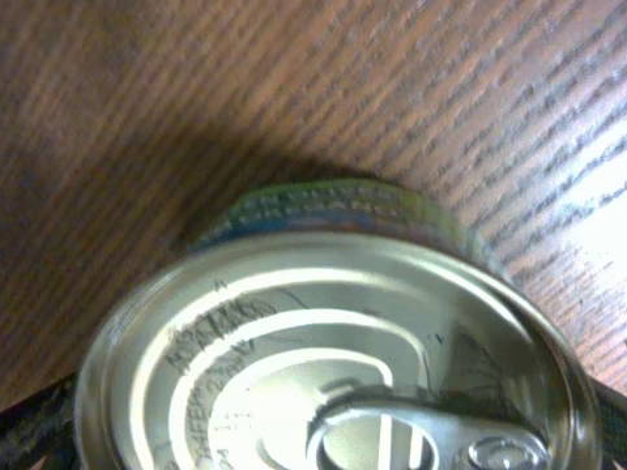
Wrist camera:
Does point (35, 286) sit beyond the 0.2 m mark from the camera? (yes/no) No.
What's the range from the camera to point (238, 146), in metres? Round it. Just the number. 0.08
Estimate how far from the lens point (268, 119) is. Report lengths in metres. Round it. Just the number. 0.08
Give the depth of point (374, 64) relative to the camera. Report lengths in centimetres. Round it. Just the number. 7
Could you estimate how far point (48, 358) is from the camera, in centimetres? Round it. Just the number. 10
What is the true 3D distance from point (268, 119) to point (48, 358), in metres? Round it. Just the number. 0.08
